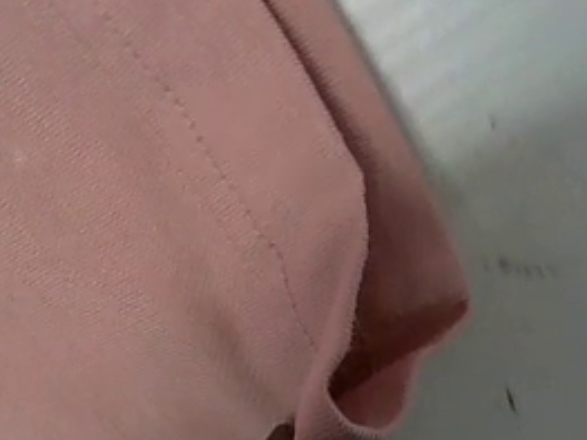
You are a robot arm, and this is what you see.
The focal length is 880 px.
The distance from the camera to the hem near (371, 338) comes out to 5.5 in.
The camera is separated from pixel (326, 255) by 5.3 in.
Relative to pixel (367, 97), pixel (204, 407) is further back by 0.8 in.
